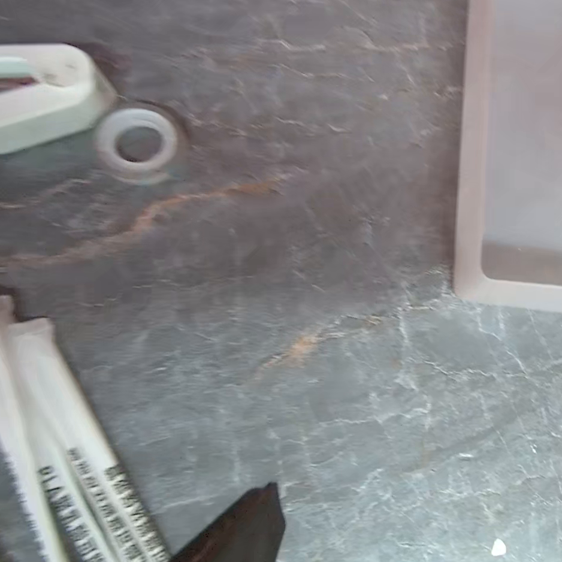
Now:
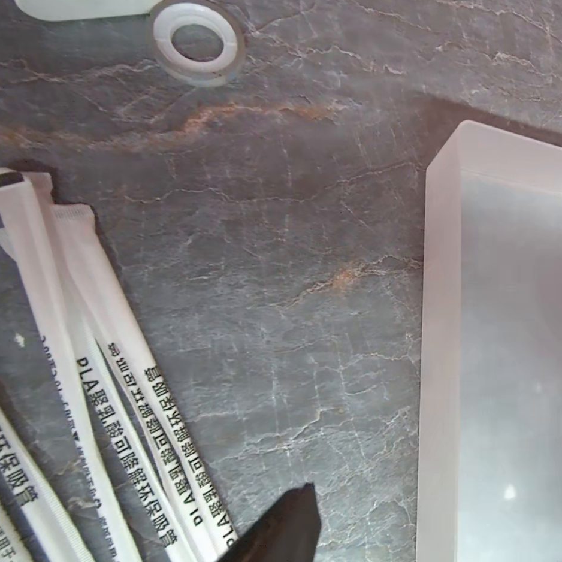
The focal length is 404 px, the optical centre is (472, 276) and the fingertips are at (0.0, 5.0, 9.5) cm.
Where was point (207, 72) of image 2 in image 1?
[149, 171]
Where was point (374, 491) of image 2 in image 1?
out of view
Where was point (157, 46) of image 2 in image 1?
[101, 156]
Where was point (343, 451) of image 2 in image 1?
[312, 525]
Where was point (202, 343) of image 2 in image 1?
[163, 434]
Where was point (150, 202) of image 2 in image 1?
[105, 304]
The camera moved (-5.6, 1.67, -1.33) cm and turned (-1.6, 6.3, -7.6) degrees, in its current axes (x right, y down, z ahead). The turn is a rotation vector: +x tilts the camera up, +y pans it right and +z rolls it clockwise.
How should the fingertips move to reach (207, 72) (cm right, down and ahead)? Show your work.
Match in image 1: (149, 171)
Lens distortion: small
With the camera's turn undone = (149, 171) rotated by (1.6, -6.3, 7.6) degrees = (85, 98)
Disparity in x = 85 - 207 = -122 px
Pixels from centre = 85 - 472 = -387 px
Depth = (focal length × move right - pixels from centre × move ahead) / disparity = (404 × (-5.6) - (-387) × (-1.33)) / (-122) = (-2262.4 - 514.71) / (-122) = -2777.11 / (-122) = 22.8 cm
Right of the camera ≈ -15.0 cm
Down from the camera ≈ -10.8 cm
From the fingertips = (right, down, depth) - fingertips = (-15.0, -10.8, 22.8) - (0.0, 5.0, 9.5) = (-15.0, -15.8, 13.3) cm
Between the fingers? no
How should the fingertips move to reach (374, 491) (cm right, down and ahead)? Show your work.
Match in image 1: out of view, so can't triangulate
Depth ≈ 23.2 cm
Right of the camera ≈ -5.6 cm
Down from the camera ≈ 11.6 cm
From the fingertips = (right, down, depth) - fingertips = (-5.6, 11.6, 23.2) - (0.0, 5.0, 9.5) = (-5.6, 6.6, 13.7) cm
Between the fingers? no
